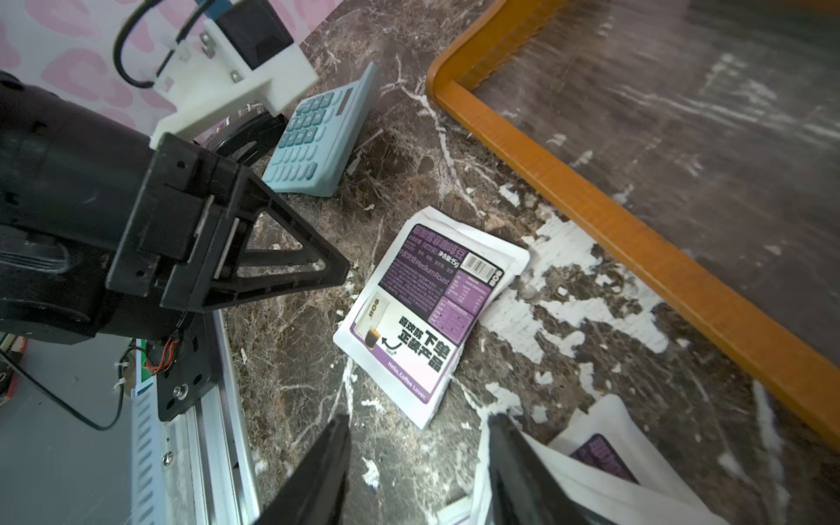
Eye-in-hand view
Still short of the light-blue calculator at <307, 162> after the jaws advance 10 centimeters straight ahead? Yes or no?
yes
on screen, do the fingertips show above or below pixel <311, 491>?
above
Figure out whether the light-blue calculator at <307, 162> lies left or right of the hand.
left
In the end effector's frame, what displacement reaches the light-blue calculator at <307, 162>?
left by 11.0 centimeters, then up by 4.1 centimeters, then forward by 23.7 centimeters
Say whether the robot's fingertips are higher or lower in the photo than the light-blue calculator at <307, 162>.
lower
